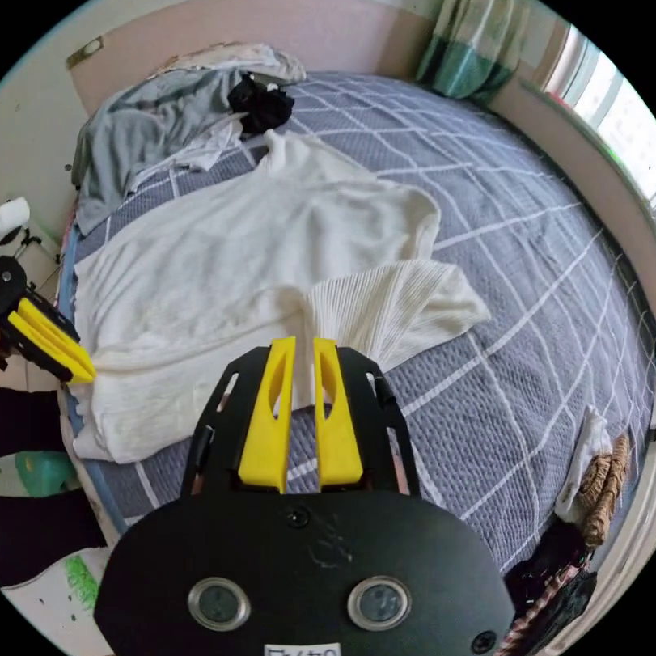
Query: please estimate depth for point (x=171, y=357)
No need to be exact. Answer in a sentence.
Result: The estimated depth of point (x=171, y=357) from the camera is 212mm.
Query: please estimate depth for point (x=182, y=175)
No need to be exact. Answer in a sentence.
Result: The estimated depth of point (x=182, y=175) from the camera is 320mm.
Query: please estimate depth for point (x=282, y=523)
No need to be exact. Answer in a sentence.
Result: The estimated depth of point (x=282, y=523) from the camera is 40mm.
